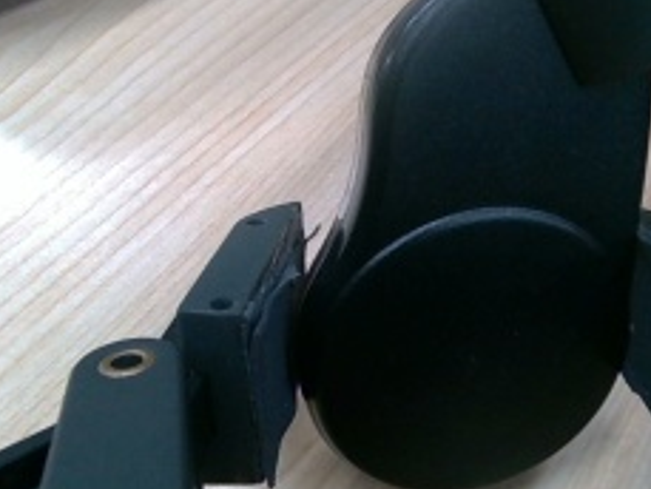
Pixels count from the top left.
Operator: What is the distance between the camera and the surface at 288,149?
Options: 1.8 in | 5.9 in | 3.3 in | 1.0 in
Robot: 5.9 in
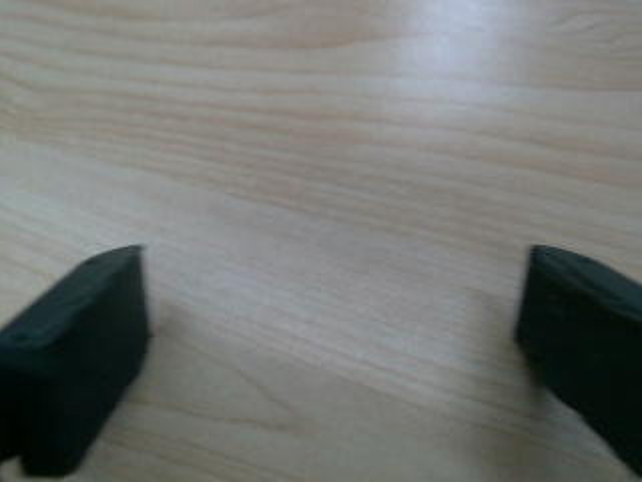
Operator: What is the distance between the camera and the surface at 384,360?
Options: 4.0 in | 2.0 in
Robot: 4.0 in
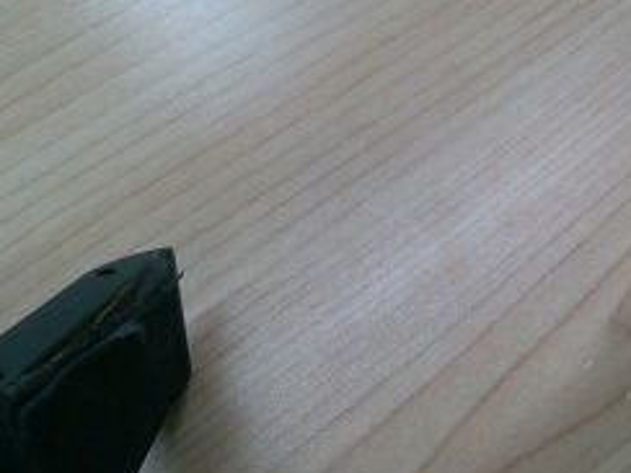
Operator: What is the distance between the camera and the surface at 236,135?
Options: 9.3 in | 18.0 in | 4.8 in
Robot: 4.8 in
